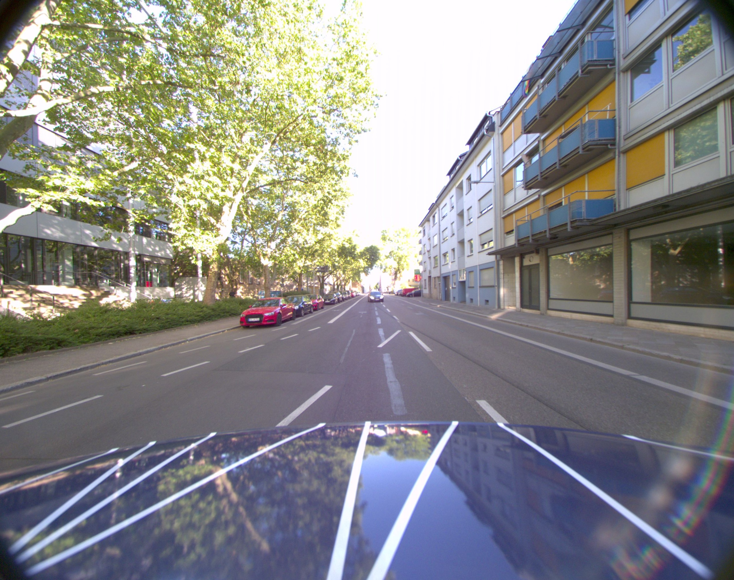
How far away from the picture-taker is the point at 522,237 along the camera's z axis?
1238cm

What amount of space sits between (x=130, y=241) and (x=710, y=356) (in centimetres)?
2878

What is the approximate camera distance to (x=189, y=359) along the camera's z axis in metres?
7.09

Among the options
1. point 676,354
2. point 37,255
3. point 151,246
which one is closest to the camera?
point 676,354

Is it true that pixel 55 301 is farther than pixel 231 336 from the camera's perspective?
Yes

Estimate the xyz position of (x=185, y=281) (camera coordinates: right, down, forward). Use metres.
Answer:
(-26.15, -1.68, 36.91)

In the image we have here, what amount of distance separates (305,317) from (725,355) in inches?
678

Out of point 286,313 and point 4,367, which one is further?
point 286,313

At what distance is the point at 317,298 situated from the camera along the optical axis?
2293 cm

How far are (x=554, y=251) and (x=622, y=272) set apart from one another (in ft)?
12.0

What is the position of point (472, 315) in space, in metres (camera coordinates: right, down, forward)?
(6.66, 1.46, 16.52)

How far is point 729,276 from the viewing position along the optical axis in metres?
14.6

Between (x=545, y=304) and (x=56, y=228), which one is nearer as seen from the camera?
(x=545, y=304)

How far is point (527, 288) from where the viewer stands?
14.6 metres

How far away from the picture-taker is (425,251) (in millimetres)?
43029

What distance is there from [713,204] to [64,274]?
29.5 metres

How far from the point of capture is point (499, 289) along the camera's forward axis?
17.4 meters

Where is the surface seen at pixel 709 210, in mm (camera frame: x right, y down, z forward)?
(8638, -2083, 6535)

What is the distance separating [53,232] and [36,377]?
63.7 feet

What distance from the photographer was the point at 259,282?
2187 inches

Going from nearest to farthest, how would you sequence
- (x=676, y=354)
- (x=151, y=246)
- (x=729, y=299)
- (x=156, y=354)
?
(x=676, y=354) → (x=156, y=354) → (x=729, y=299) → (x=151, y=246)

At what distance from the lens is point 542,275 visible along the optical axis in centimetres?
1314

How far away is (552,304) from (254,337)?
13.8 metres
